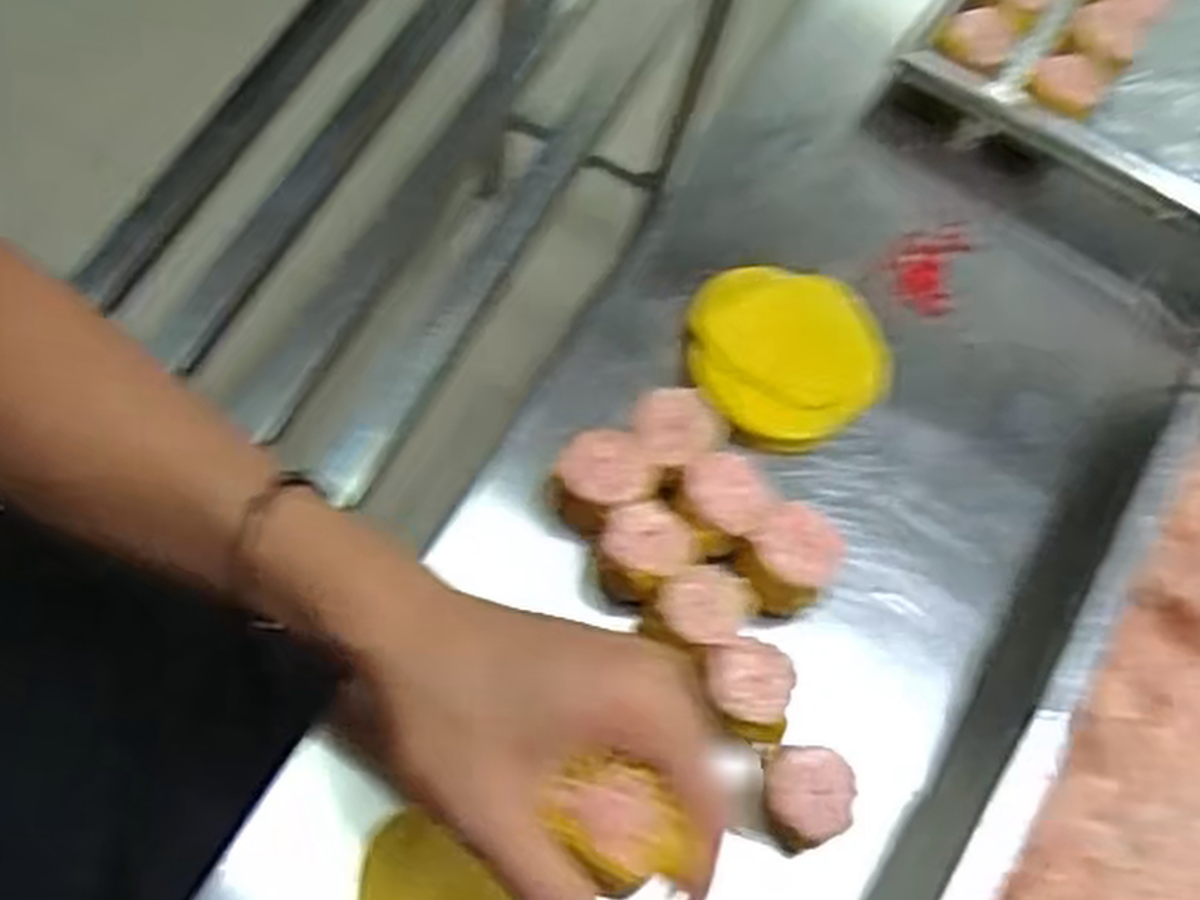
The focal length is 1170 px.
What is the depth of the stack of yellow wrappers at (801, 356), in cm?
53.8
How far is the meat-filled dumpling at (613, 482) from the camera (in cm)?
50.0
